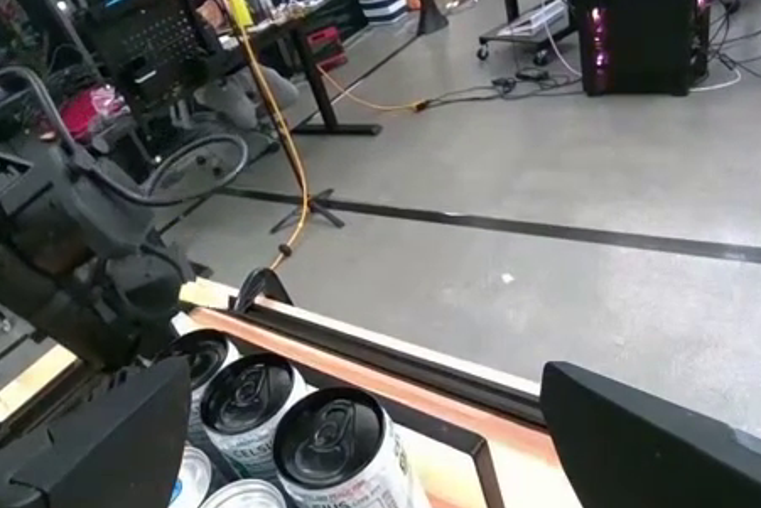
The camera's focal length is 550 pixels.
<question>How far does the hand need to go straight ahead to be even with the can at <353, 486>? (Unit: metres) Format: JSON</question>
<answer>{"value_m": 0.088}</answer>
